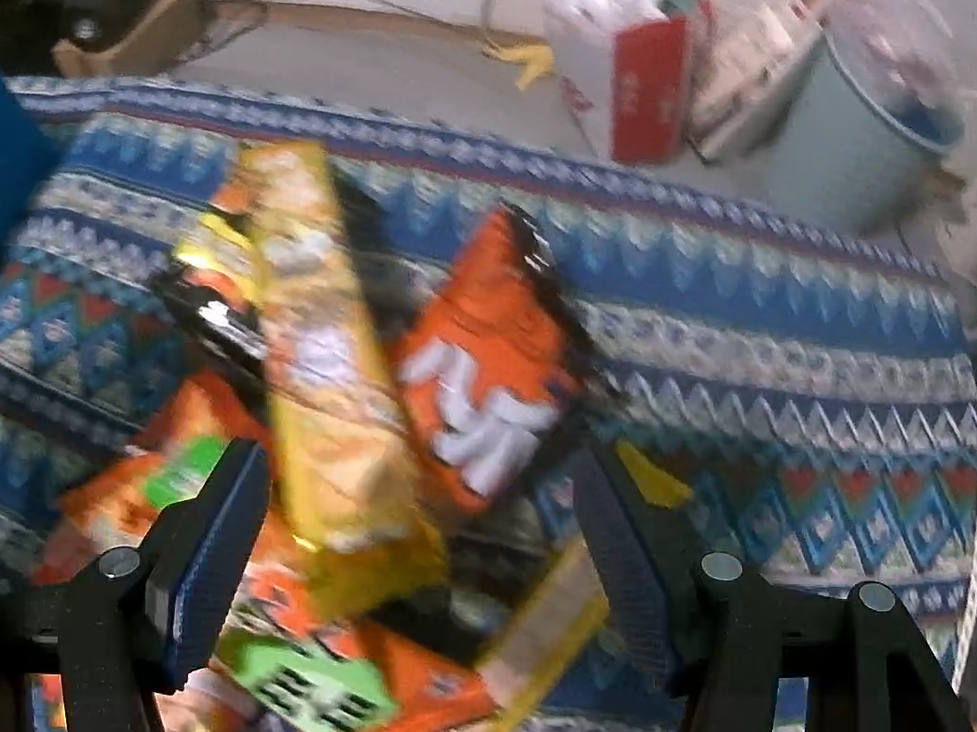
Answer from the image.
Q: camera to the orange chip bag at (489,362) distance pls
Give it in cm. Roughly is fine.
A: 21 cm
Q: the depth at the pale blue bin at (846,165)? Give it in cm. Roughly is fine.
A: 57 cm
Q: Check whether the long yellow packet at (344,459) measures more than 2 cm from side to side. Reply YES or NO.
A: YES
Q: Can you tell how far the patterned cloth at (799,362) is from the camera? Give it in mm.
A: 267 mm
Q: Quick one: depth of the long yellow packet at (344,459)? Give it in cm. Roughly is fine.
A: 17 cm
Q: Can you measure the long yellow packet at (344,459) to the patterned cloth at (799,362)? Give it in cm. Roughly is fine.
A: 25 cm
